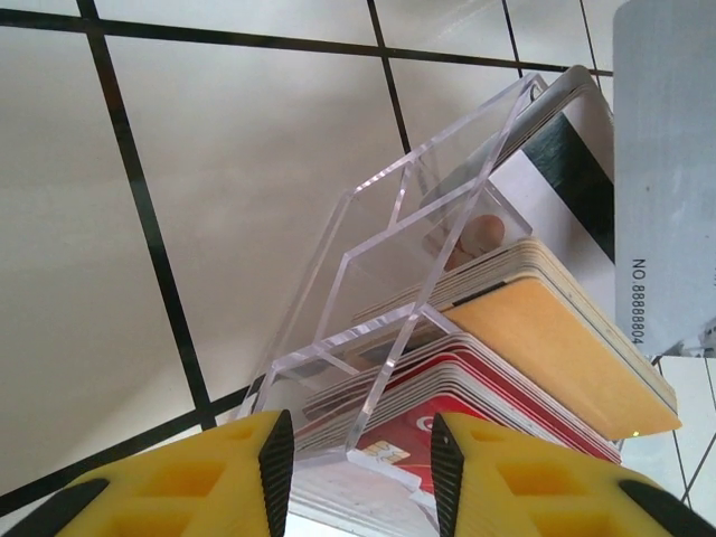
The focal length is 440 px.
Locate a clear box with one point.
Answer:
[391,269]

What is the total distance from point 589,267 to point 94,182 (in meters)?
0.133

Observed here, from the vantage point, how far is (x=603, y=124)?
112 millimetres

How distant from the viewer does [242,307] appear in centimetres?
12.3

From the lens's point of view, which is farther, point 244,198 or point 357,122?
point 357,122

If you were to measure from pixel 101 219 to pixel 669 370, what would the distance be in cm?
36.8

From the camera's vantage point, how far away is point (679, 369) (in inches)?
13.03

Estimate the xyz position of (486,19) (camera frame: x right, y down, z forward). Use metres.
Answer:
(0.064, -0.124, 0.215)

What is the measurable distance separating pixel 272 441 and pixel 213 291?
0.173 ft

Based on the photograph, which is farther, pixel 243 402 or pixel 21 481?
pixel 243 402

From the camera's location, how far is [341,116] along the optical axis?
152mm

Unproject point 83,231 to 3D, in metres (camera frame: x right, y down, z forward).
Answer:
(-0.063, -0.009, 0.101)

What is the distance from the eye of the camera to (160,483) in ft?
0.220

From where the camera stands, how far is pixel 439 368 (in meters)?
0.094

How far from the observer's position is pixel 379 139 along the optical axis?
6.38 inches

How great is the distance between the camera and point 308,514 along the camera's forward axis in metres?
0.124

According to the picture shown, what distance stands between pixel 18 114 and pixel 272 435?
88 mm

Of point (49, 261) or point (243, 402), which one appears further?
point (243, 402)
